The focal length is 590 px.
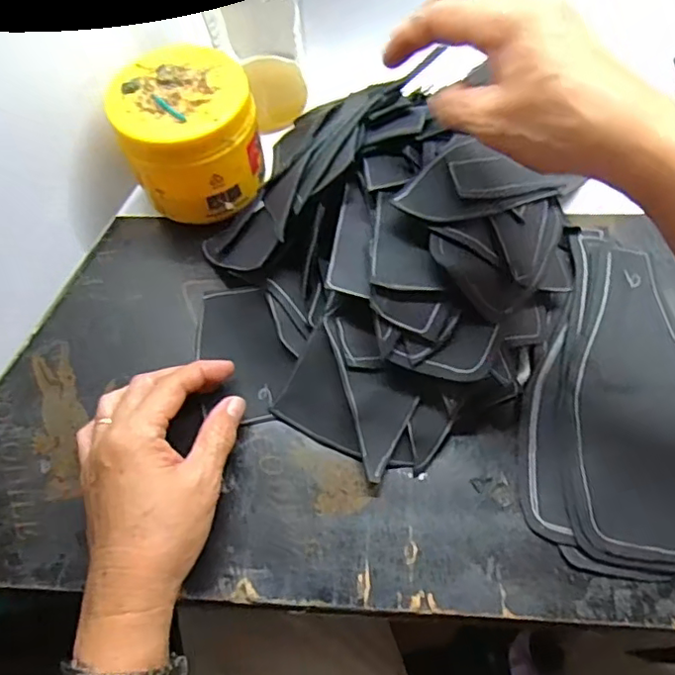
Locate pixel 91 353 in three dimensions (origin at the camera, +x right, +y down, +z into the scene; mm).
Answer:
(-166, 11, 399)

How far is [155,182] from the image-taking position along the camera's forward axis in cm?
39.8

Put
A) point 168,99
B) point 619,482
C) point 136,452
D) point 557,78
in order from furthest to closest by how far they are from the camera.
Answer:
point 168,99, point 619,482, point 136,452, point 557,78

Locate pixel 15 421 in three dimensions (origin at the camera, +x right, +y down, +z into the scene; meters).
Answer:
(-0.207, 0.054, 0.378)

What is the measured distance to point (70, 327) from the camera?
16.10 inches

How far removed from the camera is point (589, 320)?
0.384m

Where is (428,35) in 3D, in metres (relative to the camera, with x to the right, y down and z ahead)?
(0.044, -0.148, 0.288)

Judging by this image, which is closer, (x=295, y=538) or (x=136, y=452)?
(x=136, y=452)

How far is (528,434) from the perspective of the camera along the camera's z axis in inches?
14.23

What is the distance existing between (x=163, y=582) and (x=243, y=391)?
0.415 ft

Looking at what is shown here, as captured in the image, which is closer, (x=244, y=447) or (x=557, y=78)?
(x=557, y=78)

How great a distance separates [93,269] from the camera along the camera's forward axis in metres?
0.433

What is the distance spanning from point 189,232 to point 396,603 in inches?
11.43

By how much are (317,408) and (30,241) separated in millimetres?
363

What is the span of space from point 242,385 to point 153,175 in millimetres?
152

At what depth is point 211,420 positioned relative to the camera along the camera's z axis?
0.344 m

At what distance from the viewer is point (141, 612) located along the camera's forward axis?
0.285m

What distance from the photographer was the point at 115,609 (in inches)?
11.23

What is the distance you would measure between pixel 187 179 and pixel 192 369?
132 mm

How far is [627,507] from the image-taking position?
1.097 ft

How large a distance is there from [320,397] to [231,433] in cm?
6.0

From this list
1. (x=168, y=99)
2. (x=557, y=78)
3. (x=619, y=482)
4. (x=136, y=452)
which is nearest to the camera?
(x=557, y=78)

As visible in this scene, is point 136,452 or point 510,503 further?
point 510,503
